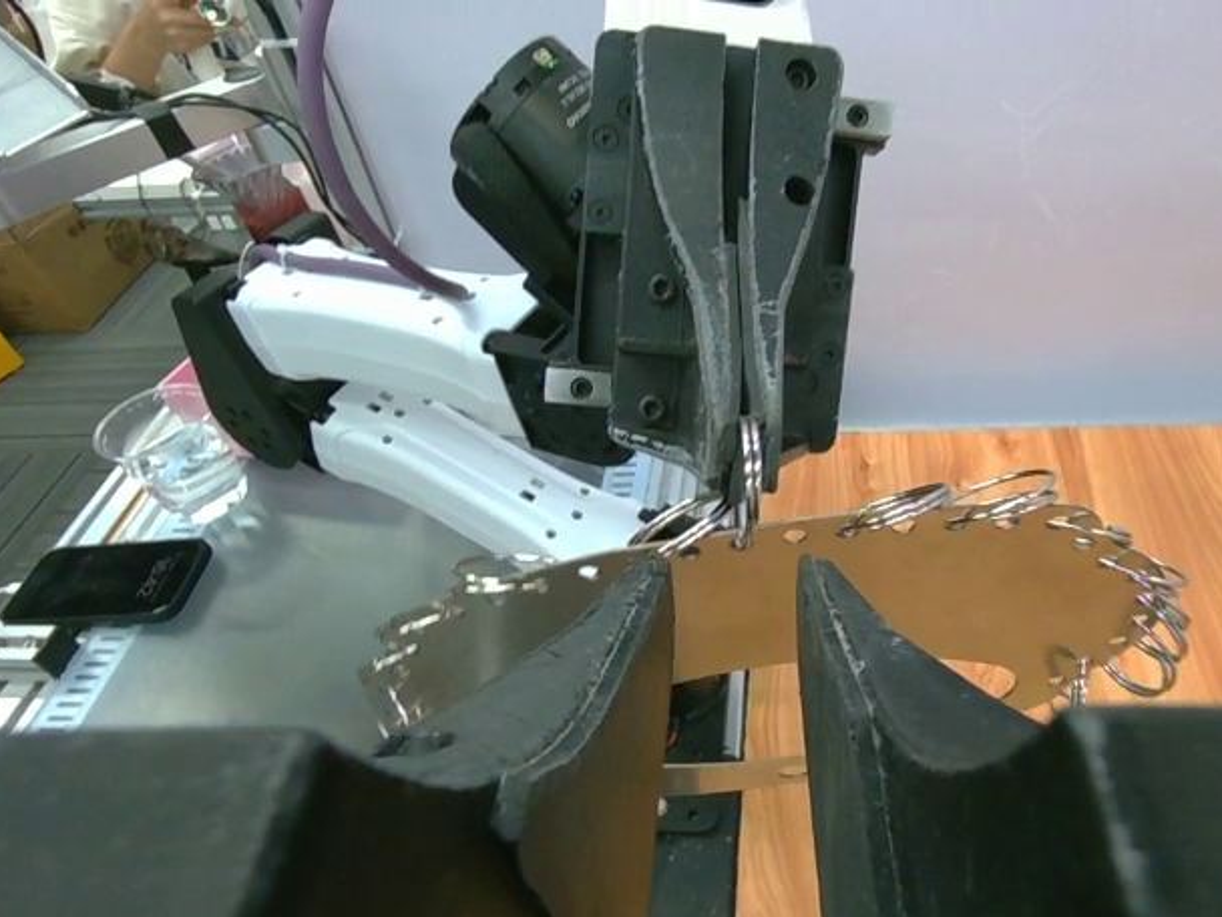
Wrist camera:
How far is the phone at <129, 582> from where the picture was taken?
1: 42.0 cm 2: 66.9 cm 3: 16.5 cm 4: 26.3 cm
2
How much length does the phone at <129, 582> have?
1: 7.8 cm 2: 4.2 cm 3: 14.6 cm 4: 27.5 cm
3
